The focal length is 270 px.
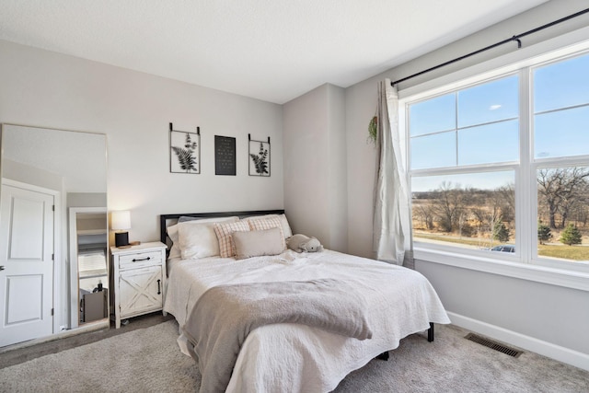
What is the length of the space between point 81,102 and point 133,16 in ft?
3.95

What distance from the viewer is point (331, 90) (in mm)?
3455

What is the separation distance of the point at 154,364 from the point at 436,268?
2603mm

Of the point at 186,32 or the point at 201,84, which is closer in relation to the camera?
the point at 186,32

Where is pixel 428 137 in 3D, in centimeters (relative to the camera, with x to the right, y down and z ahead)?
(144, -63, 293)

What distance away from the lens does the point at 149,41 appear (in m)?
2.44

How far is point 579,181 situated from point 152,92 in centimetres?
403

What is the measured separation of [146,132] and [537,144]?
3751 mm

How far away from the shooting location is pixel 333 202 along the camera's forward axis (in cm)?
346

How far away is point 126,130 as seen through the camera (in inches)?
117

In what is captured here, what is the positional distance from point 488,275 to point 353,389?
1558 millimetres

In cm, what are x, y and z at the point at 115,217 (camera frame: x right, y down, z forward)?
(-181, 21, 276)

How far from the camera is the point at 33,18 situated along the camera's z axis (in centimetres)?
213

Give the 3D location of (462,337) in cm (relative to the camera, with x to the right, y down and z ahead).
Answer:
(144, 121, 234)

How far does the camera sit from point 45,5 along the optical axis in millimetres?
1989

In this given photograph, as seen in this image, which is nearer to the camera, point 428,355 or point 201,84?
point 428,355

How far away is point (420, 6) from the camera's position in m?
2.05

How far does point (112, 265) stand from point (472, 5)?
391 centimetres

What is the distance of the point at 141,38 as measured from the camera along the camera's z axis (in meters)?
2.39

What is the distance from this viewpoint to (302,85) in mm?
3475

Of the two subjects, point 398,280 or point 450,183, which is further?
point 450,183

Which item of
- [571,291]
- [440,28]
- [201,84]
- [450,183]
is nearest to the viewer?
[571,291]

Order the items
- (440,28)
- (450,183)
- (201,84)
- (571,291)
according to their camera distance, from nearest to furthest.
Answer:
(571,291)
(440,28)
(450,183)
(201,84)
